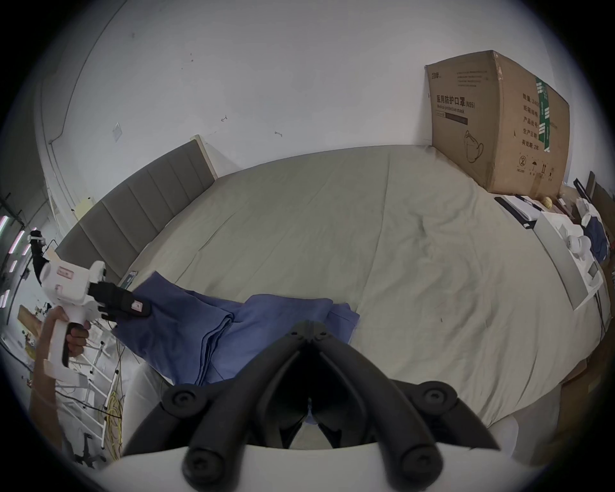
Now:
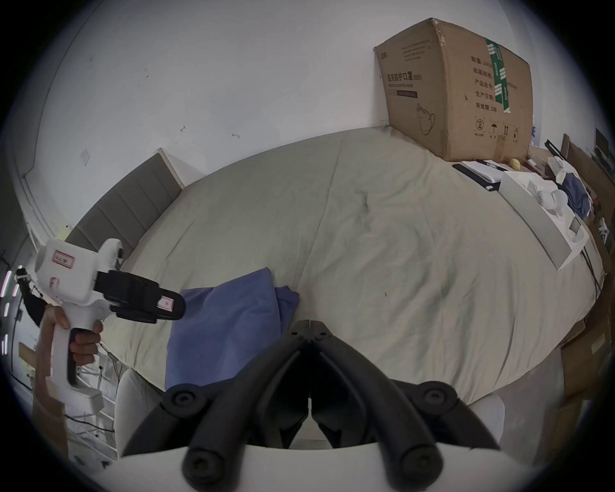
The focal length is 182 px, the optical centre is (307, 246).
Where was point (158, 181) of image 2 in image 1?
[192, 168]
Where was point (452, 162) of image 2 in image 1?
[494, 194]
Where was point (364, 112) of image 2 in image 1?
[410, 130]
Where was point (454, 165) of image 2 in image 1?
[496, 198]
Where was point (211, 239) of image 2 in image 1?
[254, 238]
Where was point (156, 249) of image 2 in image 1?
[186, 237]
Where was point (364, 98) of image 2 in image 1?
[411, 115]
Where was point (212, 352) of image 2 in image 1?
hidden
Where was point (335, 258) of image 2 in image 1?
[396, 280]
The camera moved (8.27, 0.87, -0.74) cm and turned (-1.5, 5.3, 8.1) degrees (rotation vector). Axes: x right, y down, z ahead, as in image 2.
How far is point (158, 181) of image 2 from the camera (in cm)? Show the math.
Same point in image 1: (192, 168)
Lens distortion: too large to triangulate
Depth ≈ 90.5 cm
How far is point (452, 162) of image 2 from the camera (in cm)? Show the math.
Same point in image 1: (494, 194)
Lens distortion: too large to triangulate
Depth ≈ 43.5 cm
